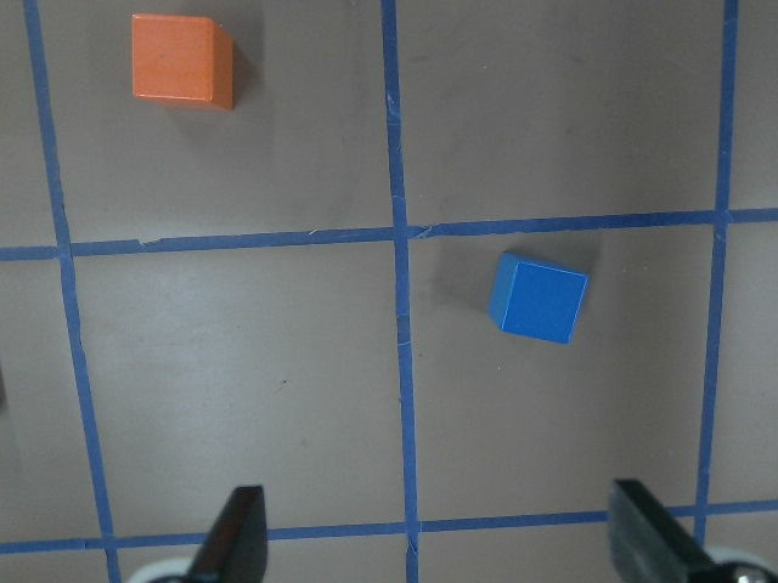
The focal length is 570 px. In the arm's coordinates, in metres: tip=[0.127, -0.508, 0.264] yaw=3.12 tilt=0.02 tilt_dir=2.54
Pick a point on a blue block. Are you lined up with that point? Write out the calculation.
Blue block: at (539, 298)
Where the gripper would land: (401, 324)
Error right in the image: about 0.089 m
Error up in the image: about 0.025 m
Image right, in the arm's axes = (cos(yaw), sin(yaw)) = (cos(3.12), sin(3.12)) = (-1.000, 0.022)
Image up, in the arm's axes = (-sin(yaw), cos(yaw)) = (-0.022, -1.000)
Move = error right * image right + error up * image up = 0.089 * (-1.000, 0.022) + 0.025 * (-0.022, -1.000) = (-0.090, -0.023) m
Target = tip + move = (0.127, -0.508) + (-0.090, -0.023) = (0.037, -0.531) m
Distance to move = sqrt((-0.090)^2 + (-0.023)^2) = 0.093 m
Lined up (within 0.02 m)? 0.093 >= 0.02, so no
